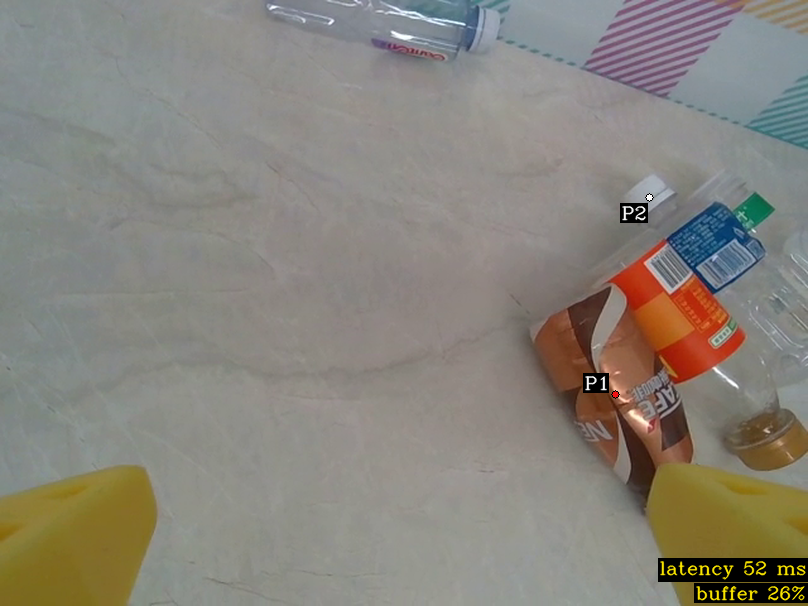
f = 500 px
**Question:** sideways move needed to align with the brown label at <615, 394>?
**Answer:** 116mm right

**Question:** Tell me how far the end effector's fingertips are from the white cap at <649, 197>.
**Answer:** 324mm

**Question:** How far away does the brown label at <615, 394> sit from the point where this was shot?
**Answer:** 262mm

